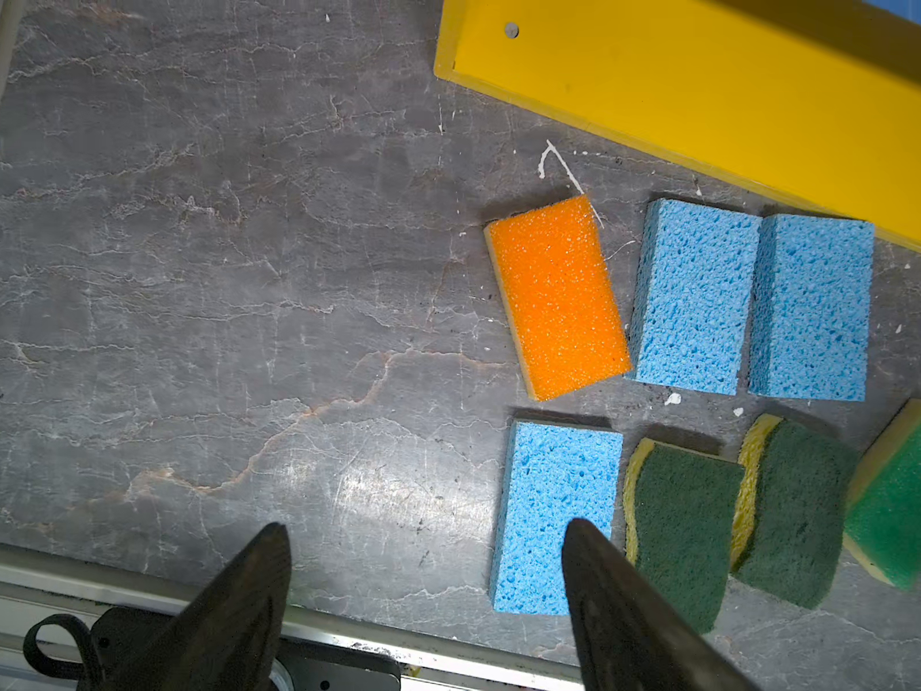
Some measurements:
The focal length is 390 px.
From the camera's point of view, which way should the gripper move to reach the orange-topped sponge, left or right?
Right
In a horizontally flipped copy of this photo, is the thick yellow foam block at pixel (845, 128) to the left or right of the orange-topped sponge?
Left
